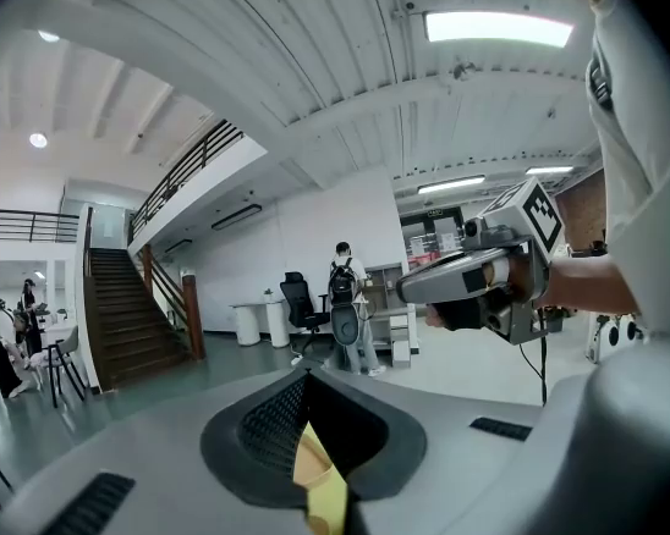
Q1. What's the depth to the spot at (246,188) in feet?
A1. 8

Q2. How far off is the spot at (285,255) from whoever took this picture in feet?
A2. 10

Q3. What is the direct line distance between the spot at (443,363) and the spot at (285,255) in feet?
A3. 9

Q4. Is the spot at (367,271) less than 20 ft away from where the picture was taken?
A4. Yes

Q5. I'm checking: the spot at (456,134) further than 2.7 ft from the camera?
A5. Yes

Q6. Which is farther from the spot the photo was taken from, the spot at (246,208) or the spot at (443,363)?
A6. spot at (246,208)

